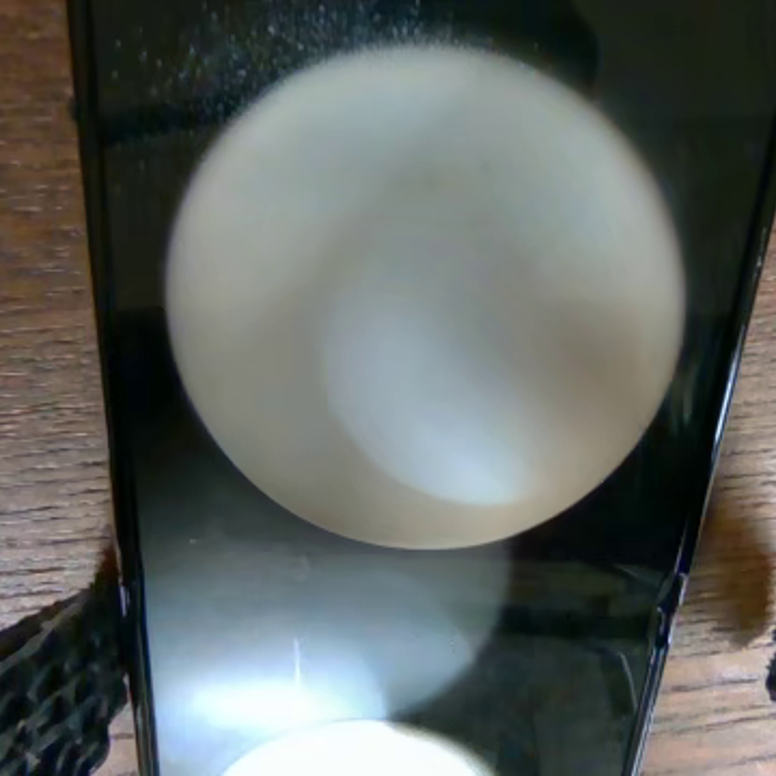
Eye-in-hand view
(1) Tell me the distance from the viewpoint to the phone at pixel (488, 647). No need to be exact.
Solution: 10cm.
